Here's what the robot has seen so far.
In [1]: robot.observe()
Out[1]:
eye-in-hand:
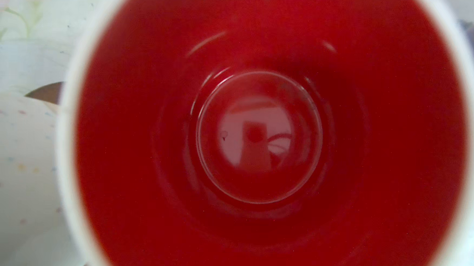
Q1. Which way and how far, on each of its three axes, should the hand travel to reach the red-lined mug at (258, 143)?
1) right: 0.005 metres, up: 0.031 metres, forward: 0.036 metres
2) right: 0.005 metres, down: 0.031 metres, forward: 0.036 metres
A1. 1)

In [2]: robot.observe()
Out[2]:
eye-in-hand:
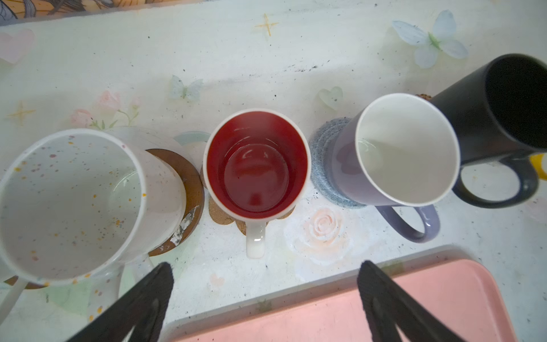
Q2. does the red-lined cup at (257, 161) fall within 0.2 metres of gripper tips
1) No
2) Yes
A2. 2)

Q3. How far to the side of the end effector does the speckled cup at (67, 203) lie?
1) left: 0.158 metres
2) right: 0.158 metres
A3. 1)

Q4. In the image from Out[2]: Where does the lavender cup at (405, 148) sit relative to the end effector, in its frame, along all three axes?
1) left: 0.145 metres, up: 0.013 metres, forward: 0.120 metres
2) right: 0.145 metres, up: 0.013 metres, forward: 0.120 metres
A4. 2)

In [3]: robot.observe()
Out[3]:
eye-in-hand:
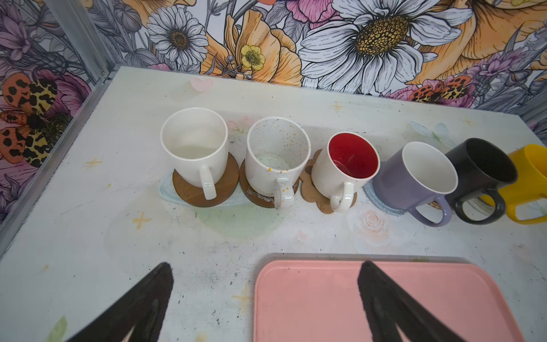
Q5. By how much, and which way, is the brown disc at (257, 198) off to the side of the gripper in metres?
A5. Left: 0.012 metres.

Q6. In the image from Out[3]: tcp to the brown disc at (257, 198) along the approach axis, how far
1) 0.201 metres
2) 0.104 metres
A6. 1)

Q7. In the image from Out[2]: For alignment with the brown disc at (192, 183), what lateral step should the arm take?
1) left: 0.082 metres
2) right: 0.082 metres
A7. 1)

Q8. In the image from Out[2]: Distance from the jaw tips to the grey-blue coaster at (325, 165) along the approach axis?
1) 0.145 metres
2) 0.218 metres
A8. 1)

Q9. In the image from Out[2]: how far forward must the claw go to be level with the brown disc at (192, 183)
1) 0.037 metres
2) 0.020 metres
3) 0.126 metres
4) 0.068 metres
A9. 3)

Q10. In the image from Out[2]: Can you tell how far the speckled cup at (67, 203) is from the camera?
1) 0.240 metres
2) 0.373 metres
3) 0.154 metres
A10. 3)

